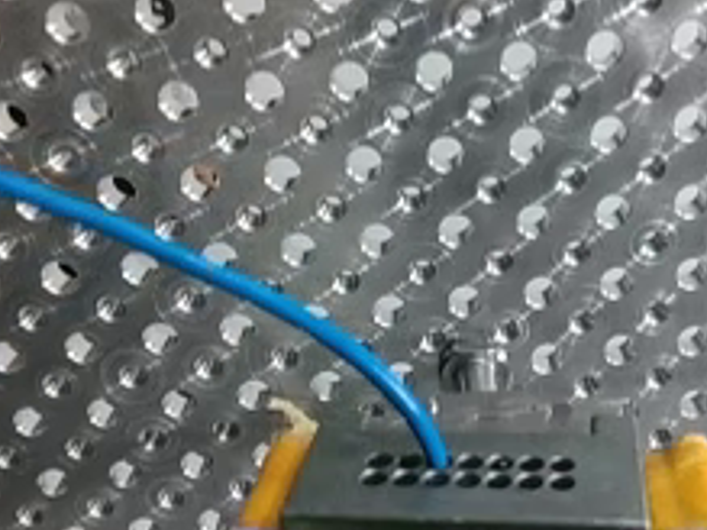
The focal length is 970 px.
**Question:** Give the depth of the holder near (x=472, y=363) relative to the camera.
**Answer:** 25.2 cm

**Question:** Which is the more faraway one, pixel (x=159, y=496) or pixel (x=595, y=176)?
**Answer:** pixel (x=159, y=496)

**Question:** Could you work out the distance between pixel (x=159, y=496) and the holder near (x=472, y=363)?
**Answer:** 10.0 cm

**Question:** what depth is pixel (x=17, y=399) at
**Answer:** 27.3 cm

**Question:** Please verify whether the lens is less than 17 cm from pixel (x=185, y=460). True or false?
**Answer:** false

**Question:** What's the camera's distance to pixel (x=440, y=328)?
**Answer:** 25.7 cm

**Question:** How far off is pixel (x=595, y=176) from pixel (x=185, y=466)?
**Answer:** 14.0 cm

